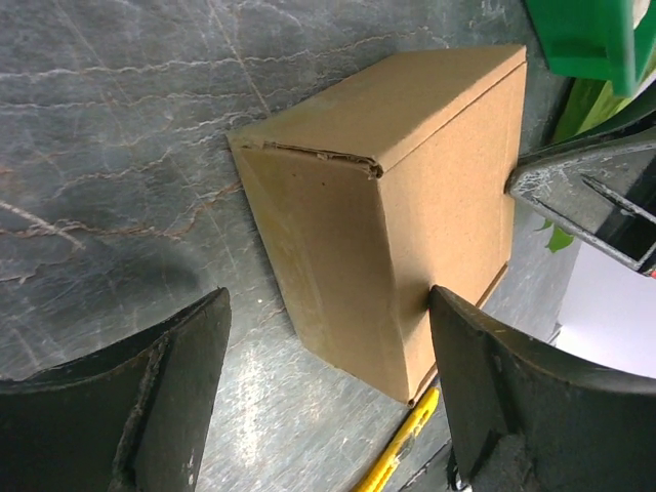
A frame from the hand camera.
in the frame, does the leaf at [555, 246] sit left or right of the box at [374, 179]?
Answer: Right.
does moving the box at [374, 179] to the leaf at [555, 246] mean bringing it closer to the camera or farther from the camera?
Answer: Farther.
